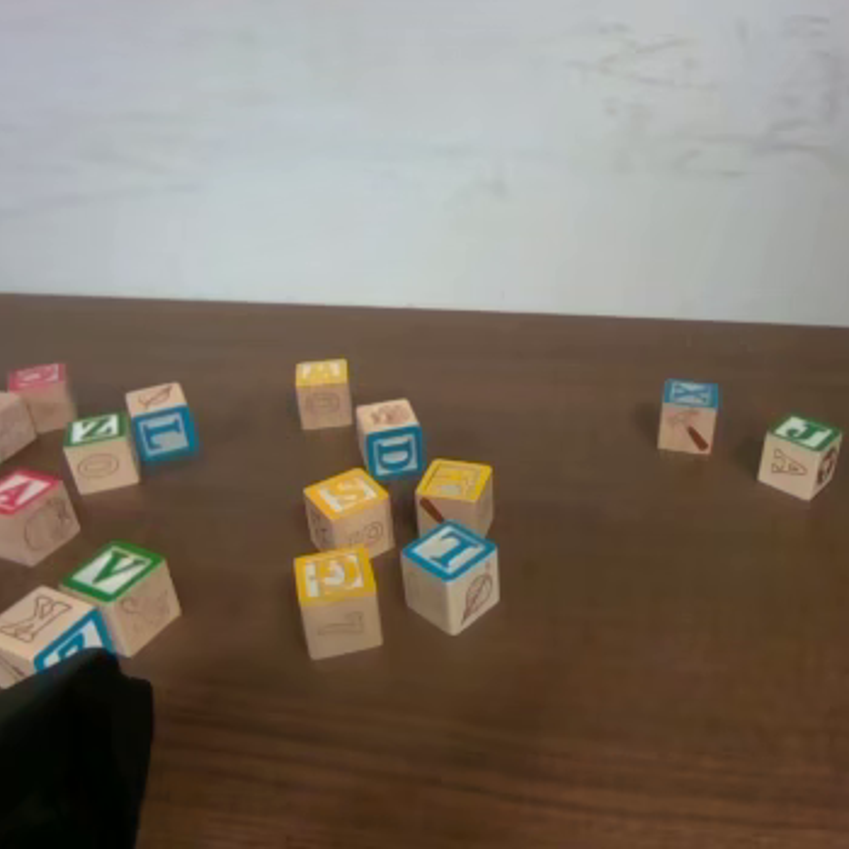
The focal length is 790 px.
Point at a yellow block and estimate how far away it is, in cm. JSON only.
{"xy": [333, 573], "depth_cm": 32.1}
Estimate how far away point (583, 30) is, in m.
0.524
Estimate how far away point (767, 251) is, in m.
0.587
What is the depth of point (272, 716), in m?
0.297
